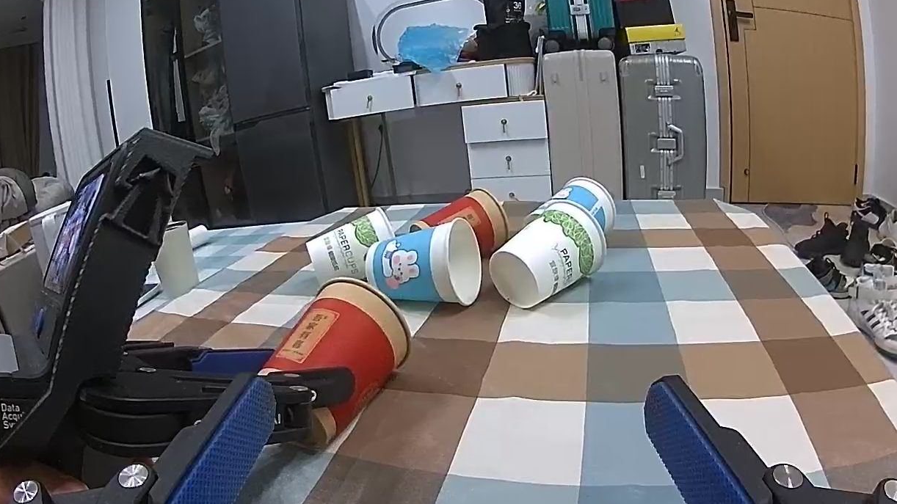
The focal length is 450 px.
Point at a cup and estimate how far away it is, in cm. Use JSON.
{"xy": [558, 246], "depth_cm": 36.8}
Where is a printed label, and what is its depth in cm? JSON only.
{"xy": [314, 326], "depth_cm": 23.3}
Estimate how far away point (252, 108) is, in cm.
214.5
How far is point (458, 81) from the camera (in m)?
1.85
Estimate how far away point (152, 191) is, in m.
0.12
